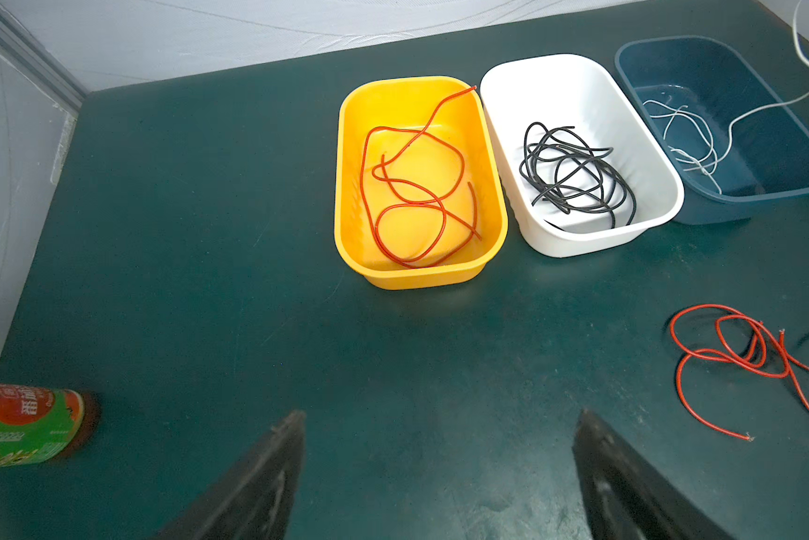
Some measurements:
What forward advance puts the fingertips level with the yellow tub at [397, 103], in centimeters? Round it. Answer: 38
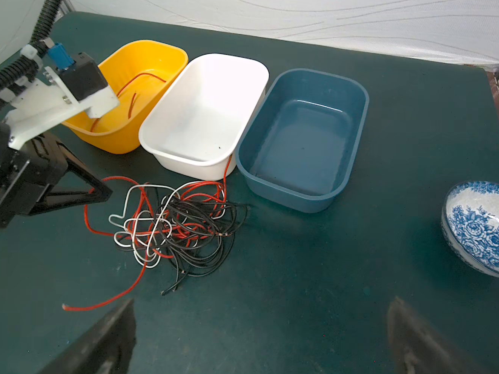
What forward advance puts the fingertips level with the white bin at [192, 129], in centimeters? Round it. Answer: 40
